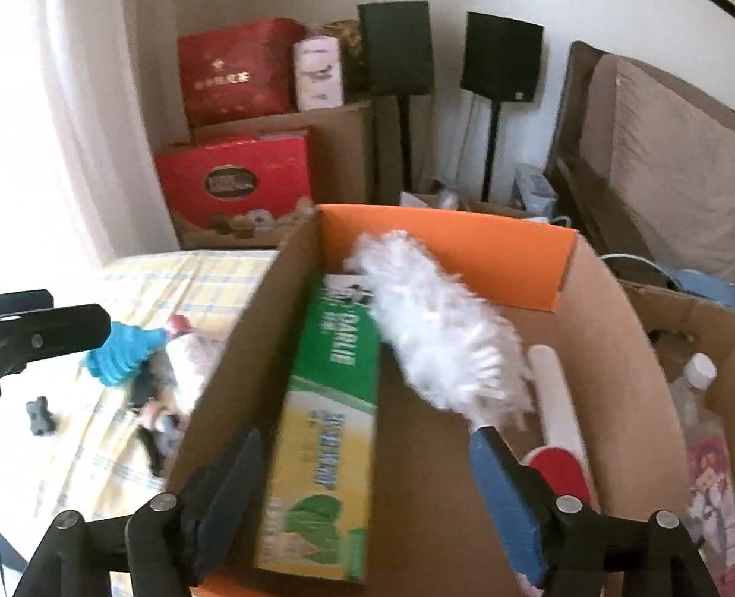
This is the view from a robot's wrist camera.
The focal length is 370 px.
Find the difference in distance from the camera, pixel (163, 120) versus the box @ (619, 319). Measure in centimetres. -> 39.9 centimetres.
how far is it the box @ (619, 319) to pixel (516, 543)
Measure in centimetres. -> 22.0 centimetres.
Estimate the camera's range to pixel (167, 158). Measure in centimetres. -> 61.6 centimetres.
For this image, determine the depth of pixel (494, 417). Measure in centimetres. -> 18.9 centimetres.
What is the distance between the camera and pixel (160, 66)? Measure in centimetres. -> 54.0 centimetres.
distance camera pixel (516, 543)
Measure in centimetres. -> 6.5 centimetres.
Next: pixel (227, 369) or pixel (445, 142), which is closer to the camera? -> Pixel (227, 369).
